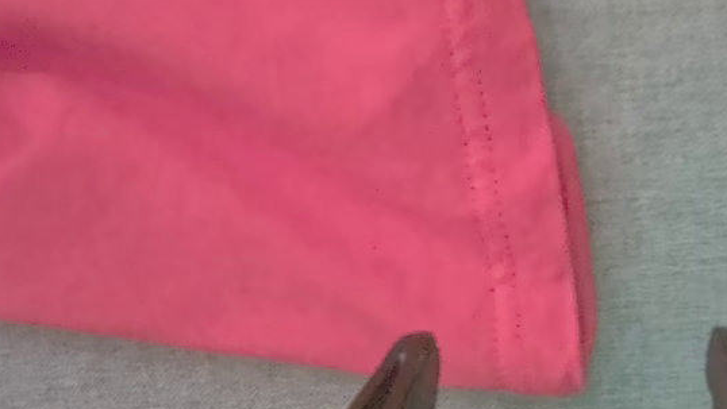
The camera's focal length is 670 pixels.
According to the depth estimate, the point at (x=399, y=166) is 15.6 centimetres from the camera.
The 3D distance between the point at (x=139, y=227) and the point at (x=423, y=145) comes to 7.1 centimetres.
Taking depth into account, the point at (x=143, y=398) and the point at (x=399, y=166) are 8.3 centimetres apart.
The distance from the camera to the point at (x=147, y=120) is 18.0 centimetres.
